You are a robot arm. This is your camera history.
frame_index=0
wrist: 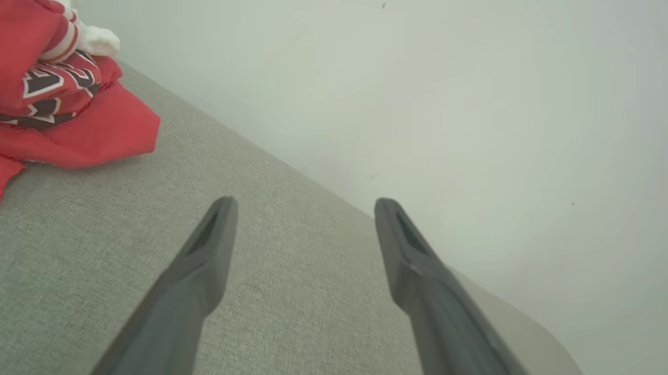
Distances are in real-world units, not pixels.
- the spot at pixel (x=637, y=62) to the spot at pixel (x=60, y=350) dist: 86.6 centimetres
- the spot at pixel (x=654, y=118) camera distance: 68.9 centimetres
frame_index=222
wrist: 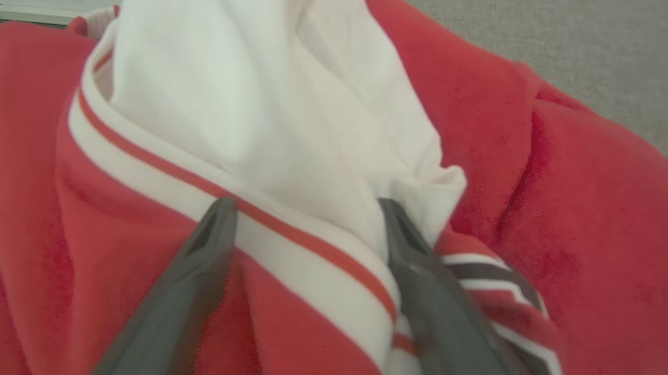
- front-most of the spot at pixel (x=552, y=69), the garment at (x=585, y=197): The garment at (x=585, y=197)
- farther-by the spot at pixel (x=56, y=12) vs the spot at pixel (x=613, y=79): 34.9 centimetres
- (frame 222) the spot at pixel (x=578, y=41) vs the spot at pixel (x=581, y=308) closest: The spot at pixel (x=581, y=308)
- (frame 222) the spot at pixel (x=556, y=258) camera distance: 9.9 centimetres
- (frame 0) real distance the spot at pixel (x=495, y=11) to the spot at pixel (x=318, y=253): 49.0 centimetres
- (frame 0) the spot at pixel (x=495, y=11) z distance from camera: 56.3 centimetres
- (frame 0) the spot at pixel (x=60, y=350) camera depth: 15.6 centimetres
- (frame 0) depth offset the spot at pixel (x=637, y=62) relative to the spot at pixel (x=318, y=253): 29.1 centimetres
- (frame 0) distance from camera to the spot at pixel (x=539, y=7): 56.8 centimetres
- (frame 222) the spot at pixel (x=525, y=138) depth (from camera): 10.9 centimetres
